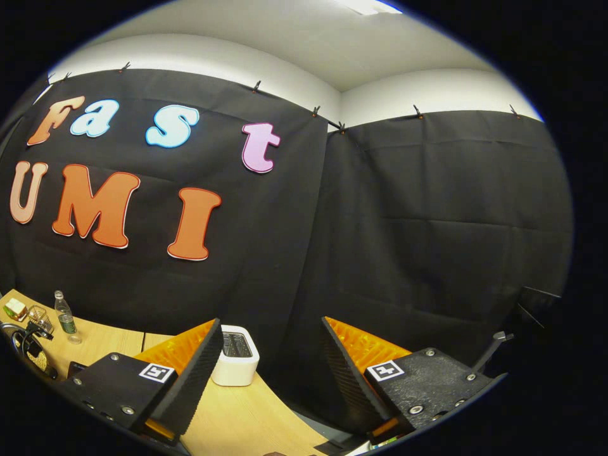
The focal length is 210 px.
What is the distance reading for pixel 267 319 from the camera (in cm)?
87.6

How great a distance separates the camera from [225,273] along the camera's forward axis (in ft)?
2.438

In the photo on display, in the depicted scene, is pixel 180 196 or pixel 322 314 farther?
pixel 322 314

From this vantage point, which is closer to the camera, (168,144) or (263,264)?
(168,144)

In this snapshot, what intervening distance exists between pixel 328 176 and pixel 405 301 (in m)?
0.735

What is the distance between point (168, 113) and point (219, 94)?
0.266 metres

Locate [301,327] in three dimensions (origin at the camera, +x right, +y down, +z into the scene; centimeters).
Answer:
(0.8, 55.8, 89.5)

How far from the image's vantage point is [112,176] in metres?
0.423

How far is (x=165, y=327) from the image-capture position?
0.597 meters

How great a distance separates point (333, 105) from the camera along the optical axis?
212.6 cm

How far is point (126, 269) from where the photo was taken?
507 millimetres

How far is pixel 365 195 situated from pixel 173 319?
1013 millimetres

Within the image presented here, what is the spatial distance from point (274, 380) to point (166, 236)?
1.131 metres

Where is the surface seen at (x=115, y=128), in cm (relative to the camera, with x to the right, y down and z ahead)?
(-66.1, -43.8, 40.2)

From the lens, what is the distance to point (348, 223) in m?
0.886

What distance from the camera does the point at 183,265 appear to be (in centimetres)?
64.3

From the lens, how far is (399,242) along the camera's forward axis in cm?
71.4

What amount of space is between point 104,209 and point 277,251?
0.725m

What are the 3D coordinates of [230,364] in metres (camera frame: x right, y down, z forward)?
(-0.168, 0.397, 0.380)

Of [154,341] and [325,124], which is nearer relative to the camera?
[154,341]

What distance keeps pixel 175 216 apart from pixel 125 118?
51.9 centimetres
